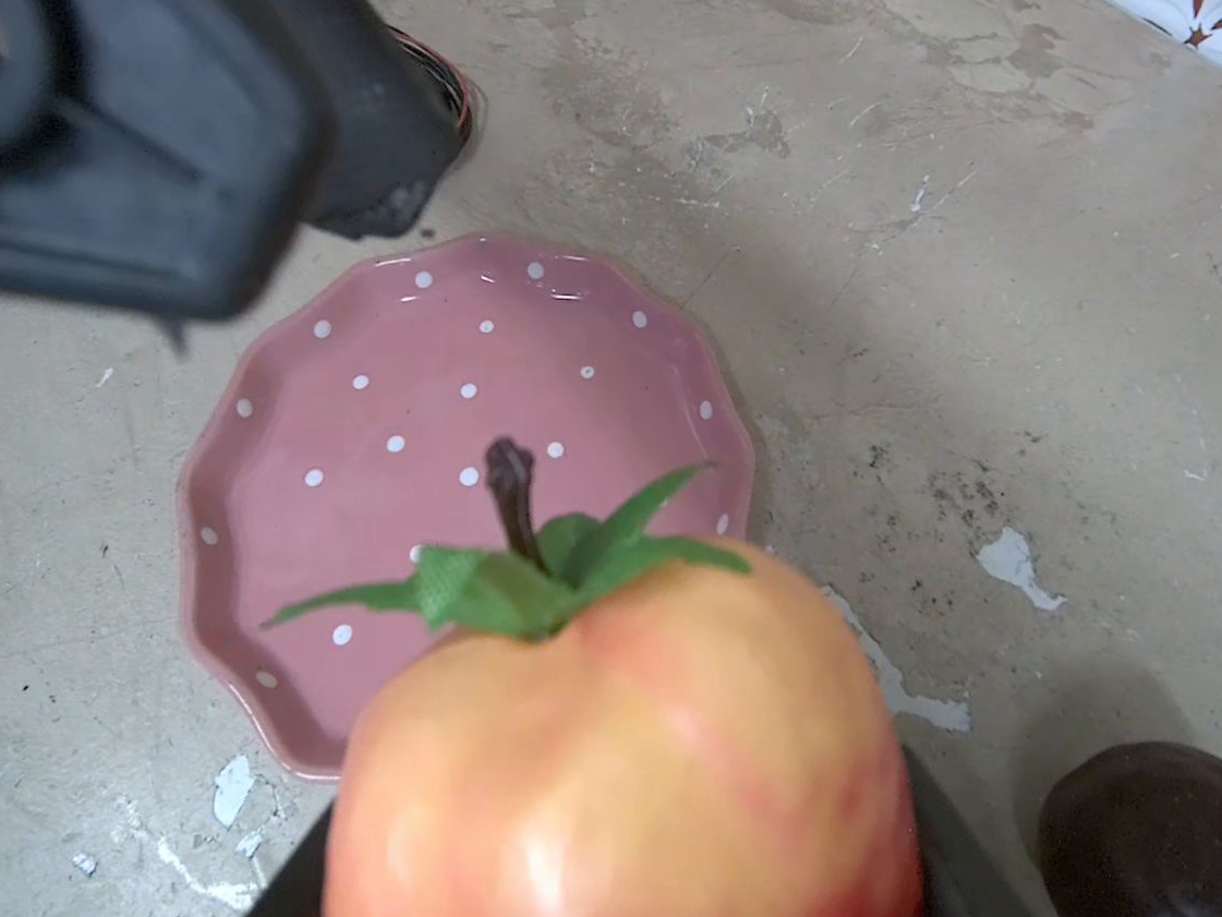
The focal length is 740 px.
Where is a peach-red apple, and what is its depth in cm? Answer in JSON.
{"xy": [618, 806], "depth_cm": 5.7}
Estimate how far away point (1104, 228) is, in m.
0.354
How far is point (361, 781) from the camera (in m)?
0.067
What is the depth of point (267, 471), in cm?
26.8
